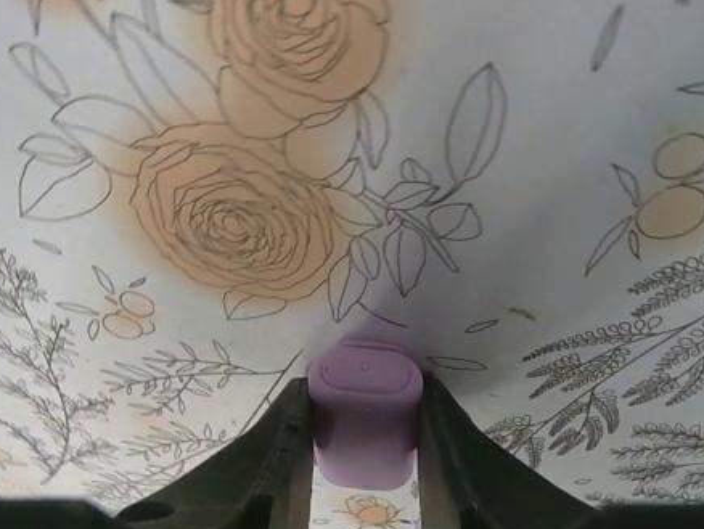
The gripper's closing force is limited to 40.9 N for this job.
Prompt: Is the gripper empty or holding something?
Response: The gripper is holding something between its fingers.

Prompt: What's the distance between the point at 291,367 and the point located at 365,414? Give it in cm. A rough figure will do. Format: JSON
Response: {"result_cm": 3}

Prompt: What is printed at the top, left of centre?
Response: An orange rose

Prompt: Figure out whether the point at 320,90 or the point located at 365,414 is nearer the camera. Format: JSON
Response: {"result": "point at 320,90"}

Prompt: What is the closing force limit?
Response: The closing force limit is 40.9 N.

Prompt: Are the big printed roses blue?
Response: No, they're orange.

